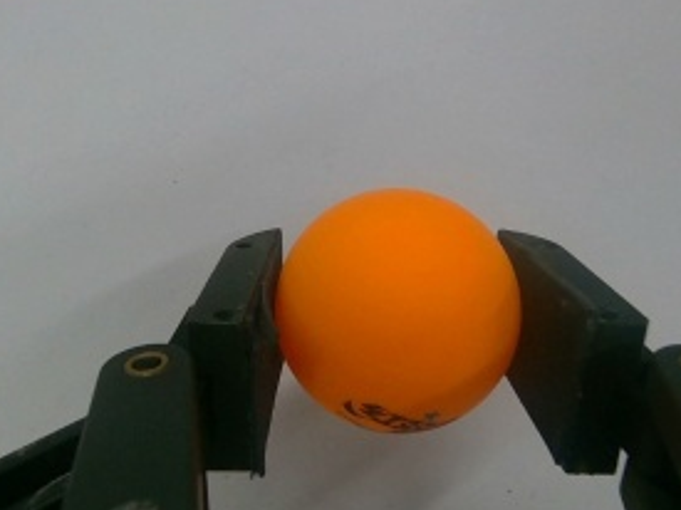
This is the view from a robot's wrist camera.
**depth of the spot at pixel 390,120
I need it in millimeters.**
180

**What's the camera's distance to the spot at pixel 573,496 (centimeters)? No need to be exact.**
12

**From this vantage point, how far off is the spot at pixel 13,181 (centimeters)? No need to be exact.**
16

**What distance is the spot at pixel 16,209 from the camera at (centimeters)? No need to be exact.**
15

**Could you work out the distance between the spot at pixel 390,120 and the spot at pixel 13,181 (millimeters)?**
118

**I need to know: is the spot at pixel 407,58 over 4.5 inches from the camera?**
Yep.

